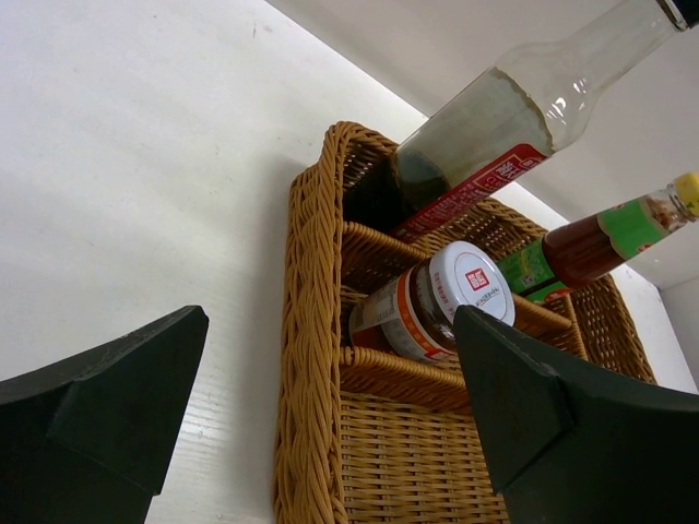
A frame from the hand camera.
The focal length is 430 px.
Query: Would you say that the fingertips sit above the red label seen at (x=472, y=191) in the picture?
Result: no
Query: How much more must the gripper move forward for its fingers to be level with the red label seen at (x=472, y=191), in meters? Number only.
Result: 0.121
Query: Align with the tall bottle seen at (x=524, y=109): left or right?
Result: right
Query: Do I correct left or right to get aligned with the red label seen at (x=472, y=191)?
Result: right
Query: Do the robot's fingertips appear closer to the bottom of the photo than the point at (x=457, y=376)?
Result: no
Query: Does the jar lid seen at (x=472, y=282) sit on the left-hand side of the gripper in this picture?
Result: no
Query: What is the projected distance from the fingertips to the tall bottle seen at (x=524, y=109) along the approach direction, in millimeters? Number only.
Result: 128
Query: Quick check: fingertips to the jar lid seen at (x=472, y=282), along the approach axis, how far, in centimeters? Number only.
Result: 6.7
